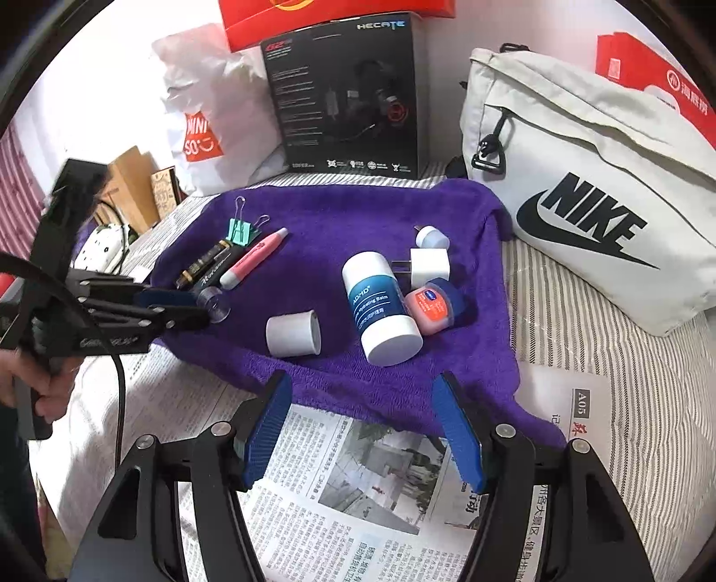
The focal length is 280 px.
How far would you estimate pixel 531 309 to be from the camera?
0.196m

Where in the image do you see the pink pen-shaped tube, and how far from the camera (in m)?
[253, 259], 0.249 m

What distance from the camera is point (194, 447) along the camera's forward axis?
62 mm

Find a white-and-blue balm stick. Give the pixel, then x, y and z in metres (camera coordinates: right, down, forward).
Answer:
(378,308), at (0.009, 0.002, 0.163)

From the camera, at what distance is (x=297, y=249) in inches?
10.42

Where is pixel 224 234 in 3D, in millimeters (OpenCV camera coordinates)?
(-172, -86, 302)

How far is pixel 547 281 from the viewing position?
21.1 cm

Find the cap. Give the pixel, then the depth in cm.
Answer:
(214,304), 21.1 cm

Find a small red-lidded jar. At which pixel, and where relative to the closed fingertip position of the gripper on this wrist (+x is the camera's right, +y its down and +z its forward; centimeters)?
(432, 304), offset (4.4, -3.7, 5.0)

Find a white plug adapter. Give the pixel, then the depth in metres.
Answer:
[428, 266], 0.196 metres

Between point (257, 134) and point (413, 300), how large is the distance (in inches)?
13.90

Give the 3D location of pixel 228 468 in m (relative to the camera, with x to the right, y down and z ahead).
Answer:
(-0.038, 0.046, 0.060)

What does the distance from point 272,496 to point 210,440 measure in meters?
0.100

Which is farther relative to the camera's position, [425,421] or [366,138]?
[366,138]

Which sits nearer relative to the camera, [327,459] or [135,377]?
[327,459]

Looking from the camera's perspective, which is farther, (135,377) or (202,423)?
(135,377)

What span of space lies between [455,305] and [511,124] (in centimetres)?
17.7

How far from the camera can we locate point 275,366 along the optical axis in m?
0.147

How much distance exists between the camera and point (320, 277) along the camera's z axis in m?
0.235

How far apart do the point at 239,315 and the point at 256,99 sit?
1.060 feet

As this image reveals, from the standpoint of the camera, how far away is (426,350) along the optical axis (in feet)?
0.586

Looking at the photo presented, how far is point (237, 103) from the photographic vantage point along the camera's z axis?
27.9 cm
